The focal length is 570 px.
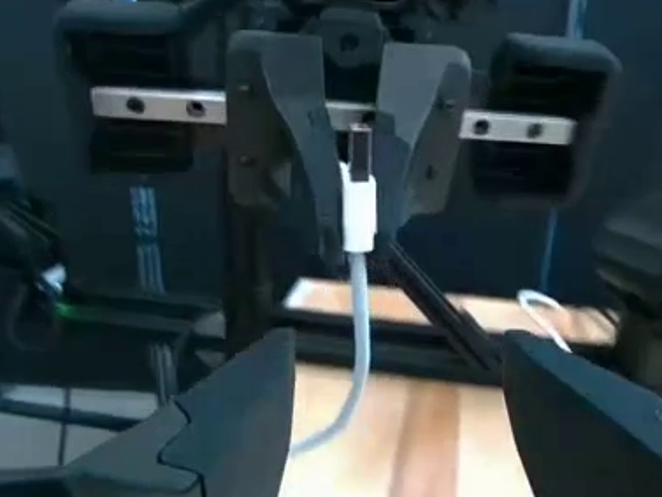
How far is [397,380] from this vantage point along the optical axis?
0.513 meters

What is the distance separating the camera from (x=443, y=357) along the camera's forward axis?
519 millimetres

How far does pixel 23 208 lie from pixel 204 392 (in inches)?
22.37

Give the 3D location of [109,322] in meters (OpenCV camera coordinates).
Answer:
(-0.220, 0.074, 0.579)

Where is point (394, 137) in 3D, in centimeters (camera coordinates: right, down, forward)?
(1.8, -3.0, 15.7)

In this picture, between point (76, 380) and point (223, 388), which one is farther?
point (76, 380)

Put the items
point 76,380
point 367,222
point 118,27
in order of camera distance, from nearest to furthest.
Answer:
1. point 367,222
2. point 118,27
3. point 76,380

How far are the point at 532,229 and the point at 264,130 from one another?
1281 mm

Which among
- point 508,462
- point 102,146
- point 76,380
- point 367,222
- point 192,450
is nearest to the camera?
point 192,450

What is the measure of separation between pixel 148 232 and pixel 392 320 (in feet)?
3.559

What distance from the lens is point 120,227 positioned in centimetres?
150.9

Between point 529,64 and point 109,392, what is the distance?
1.941m

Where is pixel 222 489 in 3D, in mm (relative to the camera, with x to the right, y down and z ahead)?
(-12, 27, 64)

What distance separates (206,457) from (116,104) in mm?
164

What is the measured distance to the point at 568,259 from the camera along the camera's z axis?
140.0 cm

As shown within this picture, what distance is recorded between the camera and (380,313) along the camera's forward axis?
0.629m

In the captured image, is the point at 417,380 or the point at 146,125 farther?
the point at 417,380

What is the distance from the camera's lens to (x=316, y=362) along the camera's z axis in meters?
0.533

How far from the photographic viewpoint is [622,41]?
1.200 m

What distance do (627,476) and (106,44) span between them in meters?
0.198

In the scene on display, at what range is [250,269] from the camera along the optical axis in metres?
0.515

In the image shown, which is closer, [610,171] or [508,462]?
[508,462]

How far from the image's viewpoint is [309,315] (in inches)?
23.17
